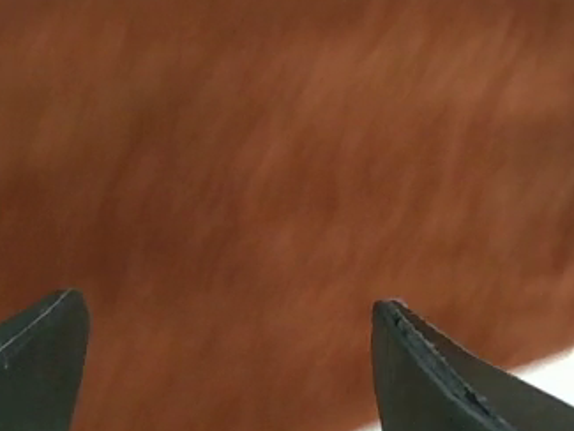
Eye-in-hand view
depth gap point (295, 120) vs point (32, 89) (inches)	2
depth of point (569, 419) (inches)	3
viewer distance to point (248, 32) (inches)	9
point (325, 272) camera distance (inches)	10
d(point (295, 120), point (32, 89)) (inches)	3
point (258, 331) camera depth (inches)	10
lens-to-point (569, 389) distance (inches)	14
